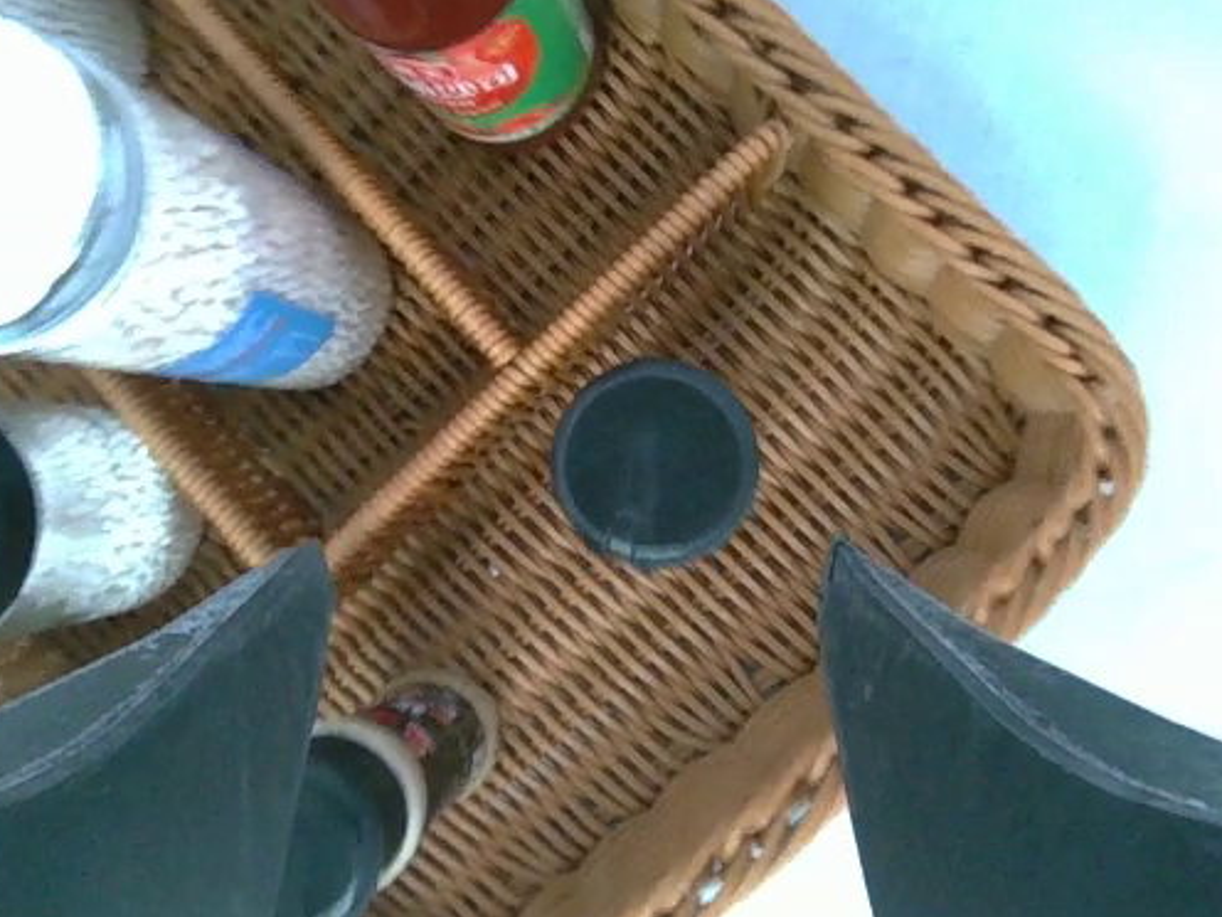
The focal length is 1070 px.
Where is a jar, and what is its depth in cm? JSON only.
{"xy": [48, 225], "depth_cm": 18.0}
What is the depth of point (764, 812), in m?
0.256
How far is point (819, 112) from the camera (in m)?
0.255
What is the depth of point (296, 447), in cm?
33.1
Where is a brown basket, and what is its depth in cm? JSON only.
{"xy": [555, 881], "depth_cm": 31.1}
